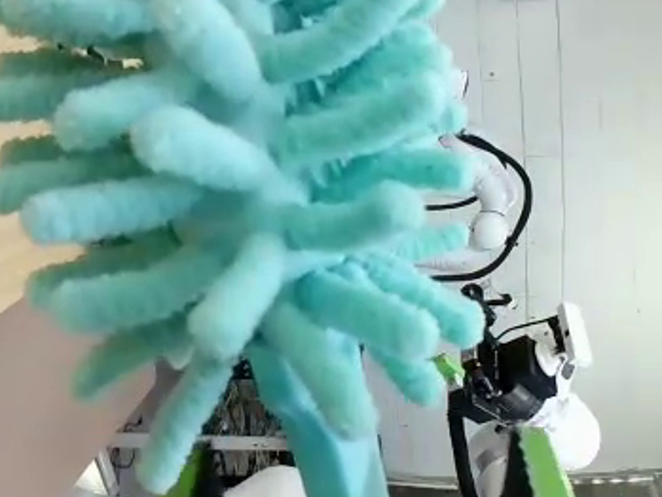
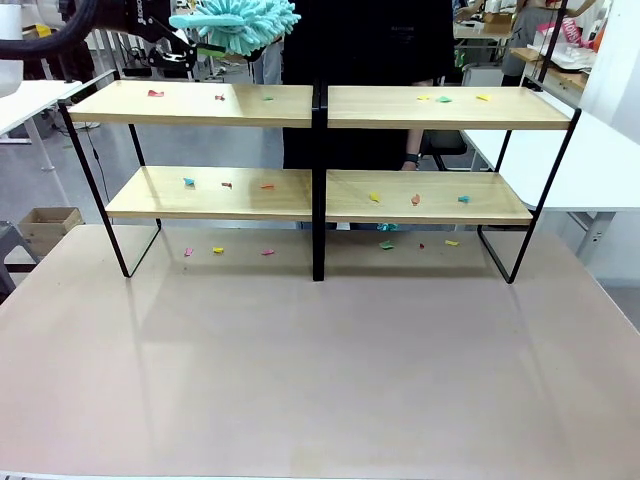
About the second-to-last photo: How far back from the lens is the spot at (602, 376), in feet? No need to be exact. About 12 ft.
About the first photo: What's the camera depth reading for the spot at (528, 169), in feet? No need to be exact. Close to 11 ft.
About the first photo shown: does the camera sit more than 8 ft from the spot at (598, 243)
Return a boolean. true
